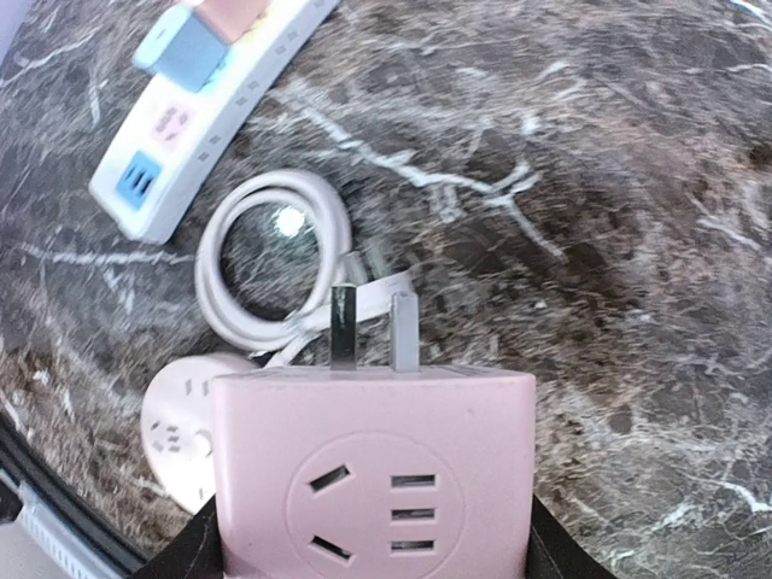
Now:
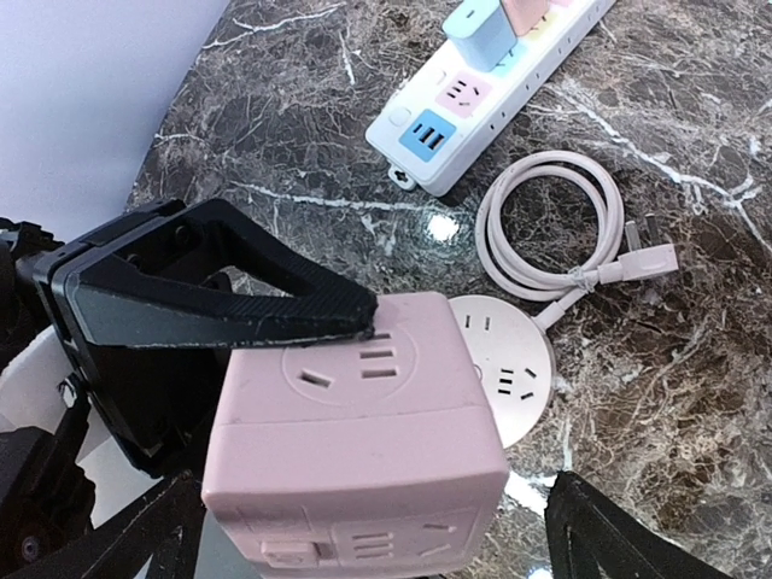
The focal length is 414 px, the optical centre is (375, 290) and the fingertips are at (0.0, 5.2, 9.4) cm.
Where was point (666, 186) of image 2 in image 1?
[406, 193]
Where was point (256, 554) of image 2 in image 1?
out of view
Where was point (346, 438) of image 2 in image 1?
out of view
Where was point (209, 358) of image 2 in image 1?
out of view
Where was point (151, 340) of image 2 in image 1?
out of view
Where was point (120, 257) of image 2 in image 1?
out of view
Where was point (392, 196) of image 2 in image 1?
[128, 246]
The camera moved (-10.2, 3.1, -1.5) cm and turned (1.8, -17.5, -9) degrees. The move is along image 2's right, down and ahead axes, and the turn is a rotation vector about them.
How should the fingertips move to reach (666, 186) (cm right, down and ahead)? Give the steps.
Match in image 1: (406, 193)
Lens distortion: too large to triangulate
Depth ≈ 22.1 cm
Right of the camera ≈ 19.2 cm
Down from the camera ≈ -6.9 cm
From the fingertips = (right, down, depth) − fingertips = (19.2, -6.9, 22.1) − (0.0, 5.2, 9.4) = (19.2, -12.1, 12.7) cm
Between the fingers? no
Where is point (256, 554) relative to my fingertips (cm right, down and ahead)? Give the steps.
Match in image 1: out of view, so can't triangulate
Depth ≈ 7.7 cm
Right of the camera ≈ -2.7 cm
Down from the camera ≈ 5.9 cm
From the fingertips = (right, down, depth) − fingertips = (-2.7, 5.9, 7.7) − (0.0, 5.2, 9.4) = (-2.7, 0.7, -1.7) cm
Between the fingers? maybe
